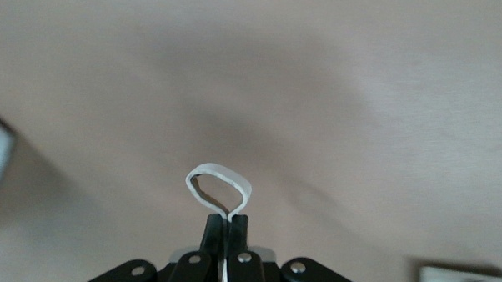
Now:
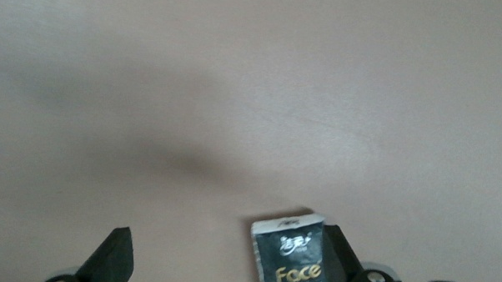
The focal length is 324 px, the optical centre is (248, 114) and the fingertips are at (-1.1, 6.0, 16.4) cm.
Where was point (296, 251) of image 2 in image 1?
out of view
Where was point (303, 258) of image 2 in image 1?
out of view
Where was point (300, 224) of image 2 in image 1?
out of view
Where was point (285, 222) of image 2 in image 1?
[471, 281]
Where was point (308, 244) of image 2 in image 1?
out of view
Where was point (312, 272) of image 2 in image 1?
out of view
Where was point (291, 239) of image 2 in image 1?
out of view
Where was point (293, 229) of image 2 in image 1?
out of view
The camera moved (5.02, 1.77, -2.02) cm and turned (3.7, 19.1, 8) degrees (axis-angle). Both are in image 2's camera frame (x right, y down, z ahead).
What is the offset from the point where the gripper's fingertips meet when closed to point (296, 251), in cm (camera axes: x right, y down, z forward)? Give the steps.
In image 1: out of view, so can't triangulate
Depth: about 23.0 cm
Right of the camera = (x - centre x) * depth / focal length = (296 - 248) * 23.0 / 324 = 3.4 cm
Down from the camera = (y - centre y) * depth / focal length = (251 - 114) * 23.0 / 324 = 9.7 cm
Offset = (right, down, depth) - fingertips = (3.4, 9.7, 23.0) - (-1.1, 6.0, 16.4) = (4.5, 3.7, 6.6) cm
Between the fingers? no
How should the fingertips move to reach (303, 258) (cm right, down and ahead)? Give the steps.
In image 1: out of view, so can't triangulate
Depth: about 23.0 cm
Right of the camera = (x - centre x) * depth / focal length = (303 - 248) * 23.0 / 324 = 3.9 cm
Down from the camera = (y - centre y) * depth / focal length = (258 - 114) * 23.0 / 324 = 10.2 cm
Offset = (right, down, depth) - fingertips = (3.9, 10.2, 23.0) - (-1.1, 6.0, 16.4) = (5.0, 4.2, 6.6) cm
Between the fingers? no
